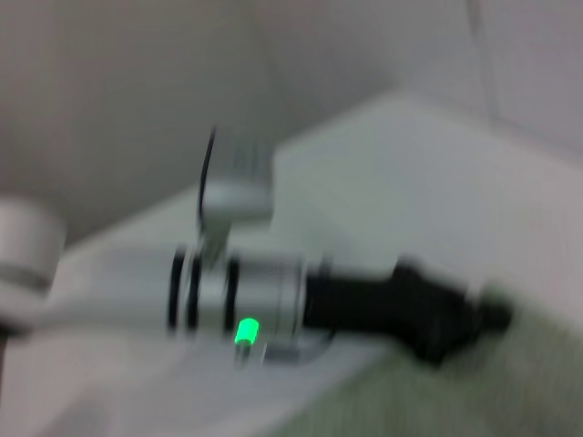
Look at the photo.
farther from camera (pixel (147, 384) vs pixel (164, 102)) ... Pixel (164, 102)
far object pixel (168, 399) vs pixel (1, 178) ... Pixel (1, 178)
pixel (329, 254) distance from lens ... 20.5 inches
farthest of pixel (88, 308) and pixel (287, 121) ... Pixel (287, 121)
distance from pixel (329, 254) to pixel (168, 399) ... 7.5 inches
